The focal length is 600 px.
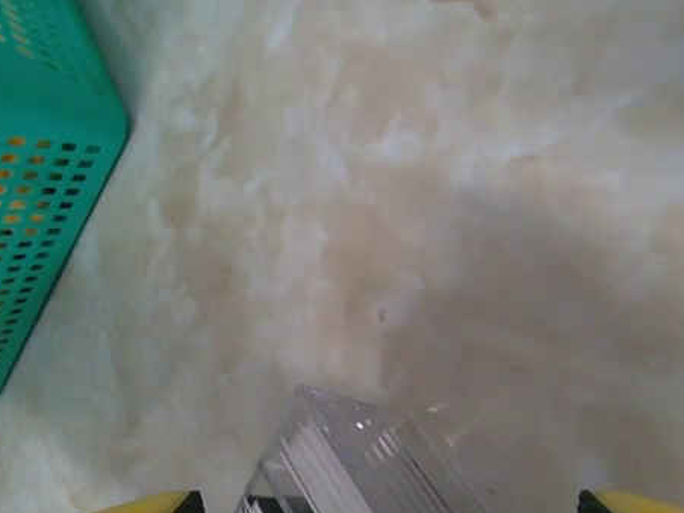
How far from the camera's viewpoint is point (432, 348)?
196 millimetres

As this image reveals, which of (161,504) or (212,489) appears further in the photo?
(212,489)

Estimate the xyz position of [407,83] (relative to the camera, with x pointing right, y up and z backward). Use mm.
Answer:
(24, 61, -214)

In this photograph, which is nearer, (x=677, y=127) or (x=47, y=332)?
(x=677, y=127)

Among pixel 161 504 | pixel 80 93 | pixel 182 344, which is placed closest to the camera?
pixel 161 504

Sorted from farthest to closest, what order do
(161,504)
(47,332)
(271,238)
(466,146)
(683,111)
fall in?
(47,332) > (271,238) > (466,146) > (683,111) > (161,504)

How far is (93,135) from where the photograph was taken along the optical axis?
0.338 m

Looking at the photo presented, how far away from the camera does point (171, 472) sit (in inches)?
11.75

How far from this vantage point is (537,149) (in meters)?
0.176

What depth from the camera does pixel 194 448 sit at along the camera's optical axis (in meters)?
0.287

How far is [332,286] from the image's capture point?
9.11 inches

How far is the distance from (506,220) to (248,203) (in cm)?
13.0

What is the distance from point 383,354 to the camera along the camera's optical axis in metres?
0.211

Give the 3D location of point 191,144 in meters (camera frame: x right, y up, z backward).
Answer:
(-0.075, 0.056, -0.311)

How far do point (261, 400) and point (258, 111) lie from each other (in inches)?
5.03

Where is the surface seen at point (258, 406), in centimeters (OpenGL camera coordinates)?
(-3.6, -6.5, -25.7)

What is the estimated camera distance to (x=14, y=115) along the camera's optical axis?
0.981 ft

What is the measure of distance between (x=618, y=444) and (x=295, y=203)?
154 mm

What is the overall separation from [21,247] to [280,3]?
21.8 cm

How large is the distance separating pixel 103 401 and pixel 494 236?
27.0 cm

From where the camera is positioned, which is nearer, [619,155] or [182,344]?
[619,155]

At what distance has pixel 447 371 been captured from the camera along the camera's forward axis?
19.1cm

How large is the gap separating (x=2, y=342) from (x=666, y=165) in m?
0.429
